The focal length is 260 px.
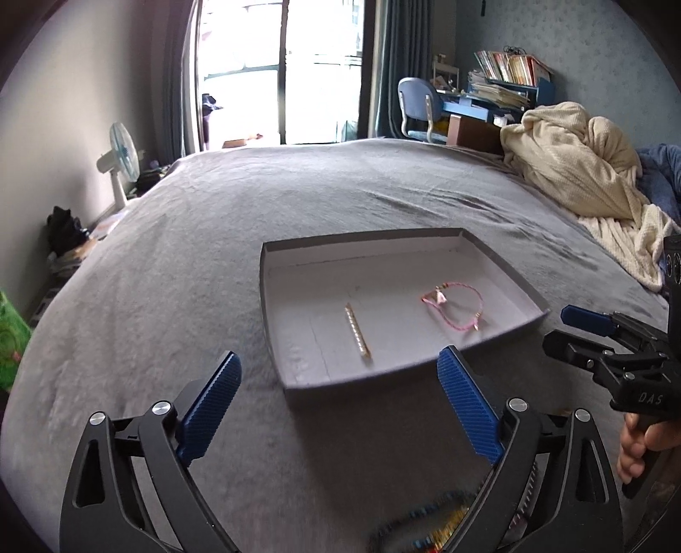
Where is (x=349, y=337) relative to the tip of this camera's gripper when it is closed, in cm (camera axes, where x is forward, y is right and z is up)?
(10.3, 0.8, -1.6)

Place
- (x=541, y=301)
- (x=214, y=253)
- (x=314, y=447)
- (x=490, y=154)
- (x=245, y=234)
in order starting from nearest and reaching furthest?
1. (x=314, y=447)
2. (x=541, y=301)
3. (x=214, y=253)
4. (x=245, y=234)
5. (x=490, y=154)

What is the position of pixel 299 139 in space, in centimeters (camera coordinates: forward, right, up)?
(241.4, -43.2, 147.0)

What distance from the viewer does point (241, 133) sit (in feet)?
7.884

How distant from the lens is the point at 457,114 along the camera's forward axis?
4.733ft

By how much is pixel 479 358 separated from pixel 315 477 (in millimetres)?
175

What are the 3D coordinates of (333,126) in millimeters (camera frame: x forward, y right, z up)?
(2360, -74, 1587)

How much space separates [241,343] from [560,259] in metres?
0.580

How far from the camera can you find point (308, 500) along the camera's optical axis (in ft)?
0.395

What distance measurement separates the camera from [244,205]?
18.09 inches

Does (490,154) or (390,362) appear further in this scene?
(490,154)

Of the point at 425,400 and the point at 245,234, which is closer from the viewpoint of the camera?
the point at 425,400

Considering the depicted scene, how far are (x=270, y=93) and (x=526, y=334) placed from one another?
2.897 metres

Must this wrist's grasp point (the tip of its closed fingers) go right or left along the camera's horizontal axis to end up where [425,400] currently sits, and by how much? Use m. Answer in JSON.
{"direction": "right", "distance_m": 0.068}

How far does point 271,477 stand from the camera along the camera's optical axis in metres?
0.131

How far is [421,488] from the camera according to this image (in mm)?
128

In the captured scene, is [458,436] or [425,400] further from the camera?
[425,400]

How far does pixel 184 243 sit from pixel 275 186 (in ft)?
0.871

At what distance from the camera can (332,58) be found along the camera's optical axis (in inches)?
73.45

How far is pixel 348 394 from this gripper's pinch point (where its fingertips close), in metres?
0.060

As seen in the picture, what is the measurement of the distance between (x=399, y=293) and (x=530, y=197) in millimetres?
848

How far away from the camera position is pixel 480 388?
7.8 cm

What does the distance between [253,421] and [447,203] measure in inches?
21.57

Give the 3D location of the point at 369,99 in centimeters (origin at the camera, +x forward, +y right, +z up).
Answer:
(209.9, 27.7, 177.0)

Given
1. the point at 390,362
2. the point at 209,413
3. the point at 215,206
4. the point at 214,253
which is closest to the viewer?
the point at 209,413

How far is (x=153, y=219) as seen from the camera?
0.406 m

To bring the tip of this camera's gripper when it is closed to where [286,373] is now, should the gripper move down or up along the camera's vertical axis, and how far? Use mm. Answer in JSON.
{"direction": "down", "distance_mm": 39}
